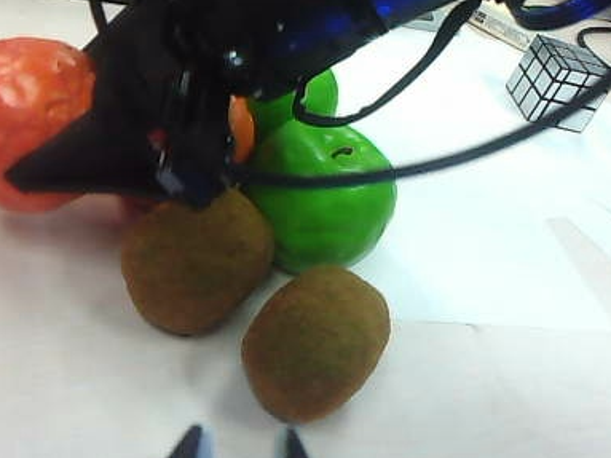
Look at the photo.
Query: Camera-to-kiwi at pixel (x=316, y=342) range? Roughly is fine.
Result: 29 cm
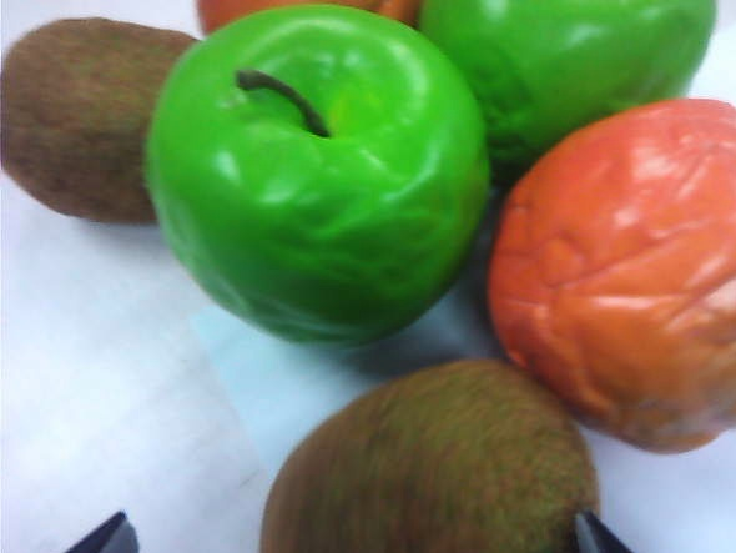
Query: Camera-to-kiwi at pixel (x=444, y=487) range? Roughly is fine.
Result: 10 cm
